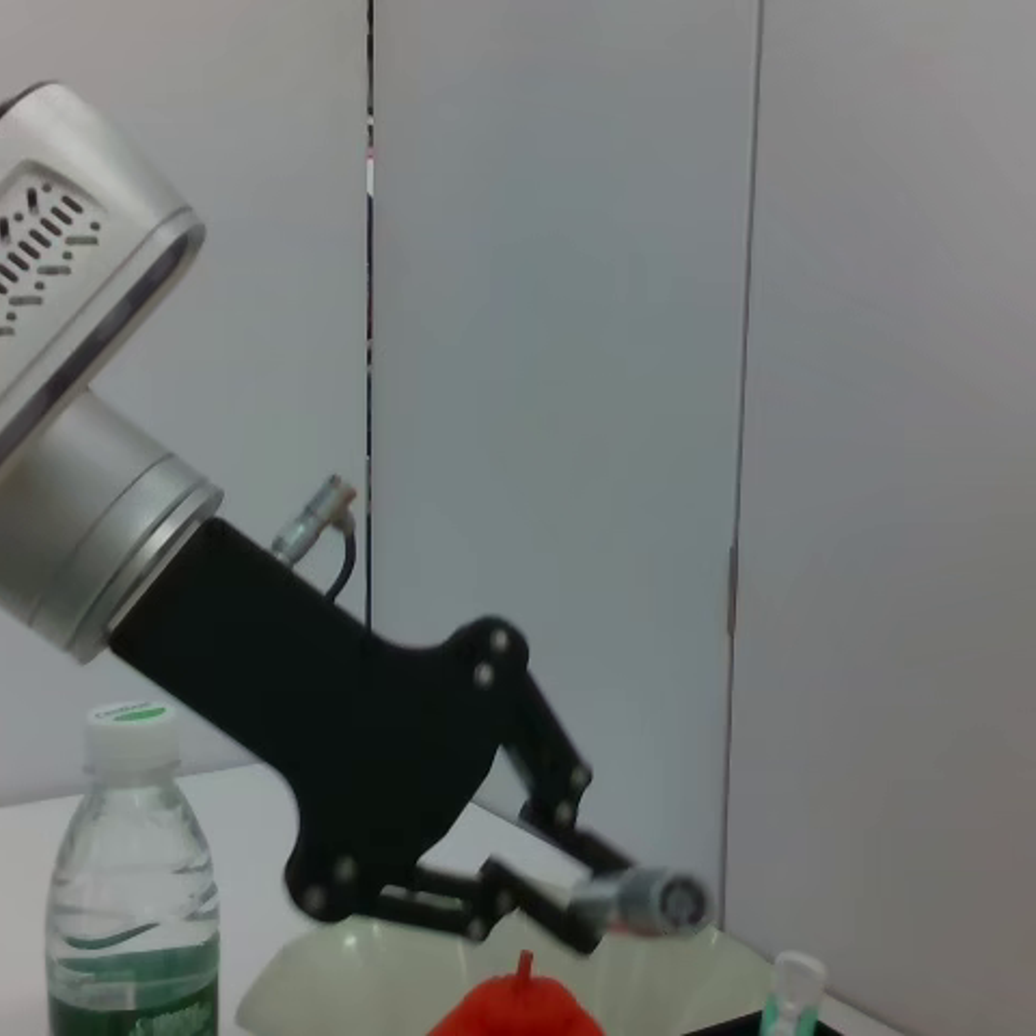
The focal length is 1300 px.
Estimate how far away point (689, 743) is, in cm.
70.9
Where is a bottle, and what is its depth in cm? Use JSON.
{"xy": [132, 948], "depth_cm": 44.8}
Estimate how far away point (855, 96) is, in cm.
60.0
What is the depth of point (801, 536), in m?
0.635
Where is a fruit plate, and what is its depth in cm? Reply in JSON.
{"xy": [363, 976], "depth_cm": 57.8}
